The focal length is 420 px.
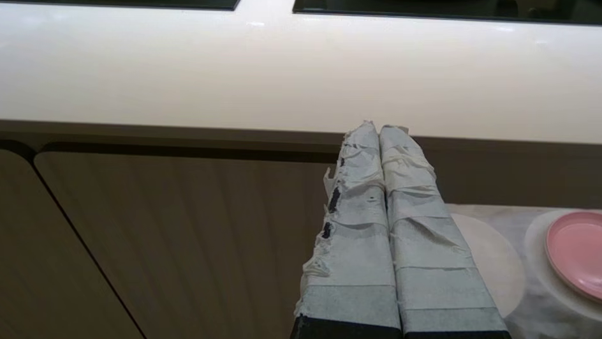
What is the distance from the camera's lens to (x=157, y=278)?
58.0 cm

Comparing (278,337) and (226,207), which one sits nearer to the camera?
(226,207)

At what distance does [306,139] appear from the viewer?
38.9cm

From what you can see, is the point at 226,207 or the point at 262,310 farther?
the point at 262,310

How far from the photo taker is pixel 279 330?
0.662 metres

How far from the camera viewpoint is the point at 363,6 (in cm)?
59.9

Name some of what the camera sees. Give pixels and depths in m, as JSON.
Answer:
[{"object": "counter", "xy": [343, 76], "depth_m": 0.457}]

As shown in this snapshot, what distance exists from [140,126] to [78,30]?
0.250 metres

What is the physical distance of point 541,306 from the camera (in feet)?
2.241

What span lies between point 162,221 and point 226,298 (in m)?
0.173

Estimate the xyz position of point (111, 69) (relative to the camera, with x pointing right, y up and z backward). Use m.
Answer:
(-0.208, 0.111, -0.482)

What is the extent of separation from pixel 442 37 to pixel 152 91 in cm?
35.8

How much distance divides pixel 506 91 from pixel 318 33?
0.809ft

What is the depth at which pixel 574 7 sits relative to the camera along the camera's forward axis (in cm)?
58.1

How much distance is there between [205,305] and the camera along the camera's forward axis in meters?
0.624

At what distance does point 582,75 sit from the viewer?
1.468 feet

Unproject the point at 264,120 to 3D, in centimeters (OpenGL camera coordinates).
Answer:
(-3.4, 4.7, -39.9)

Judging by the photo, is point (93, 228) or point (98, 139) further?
point (93, 228)
